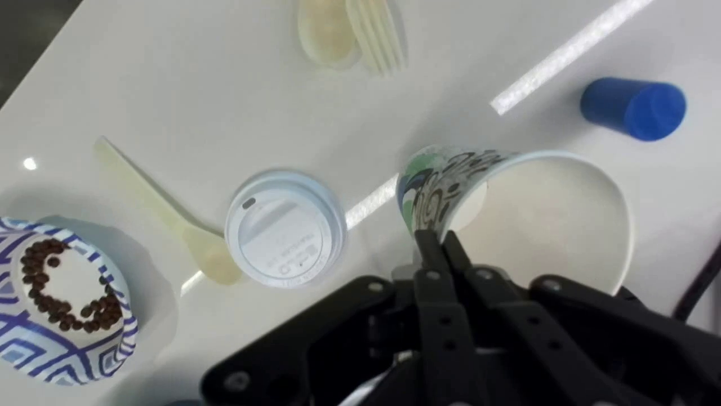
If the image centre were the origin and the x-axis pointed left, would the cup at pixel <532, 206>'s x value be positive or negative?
negative
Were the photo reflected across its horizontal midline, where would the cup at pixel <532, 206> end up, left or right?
right
